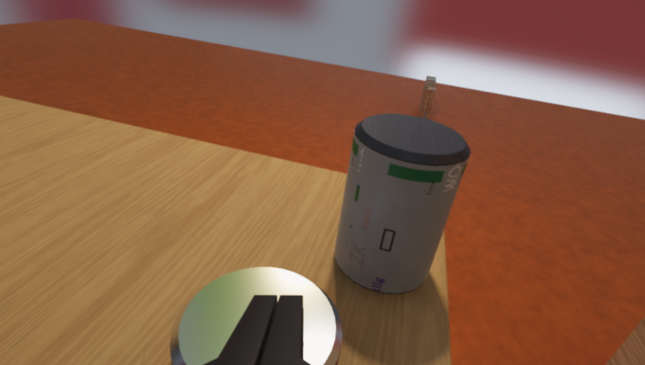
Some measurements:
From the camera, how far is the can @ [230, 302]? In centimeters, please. Somewhere near 19.2 centimeters.
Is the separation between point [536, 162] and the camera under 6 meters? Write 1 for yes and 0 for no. 1
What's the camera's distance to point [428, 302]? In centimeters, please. Estimated at 25.3 centimeters.
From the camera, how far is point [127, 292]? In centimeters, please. Looks like 23.3 centimeters.
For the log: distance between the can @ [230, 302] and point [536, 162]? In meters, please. Roughly 2.767 meters.
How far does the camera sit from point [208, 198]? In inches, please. The camera is 13.1 inches from point [208, 198].
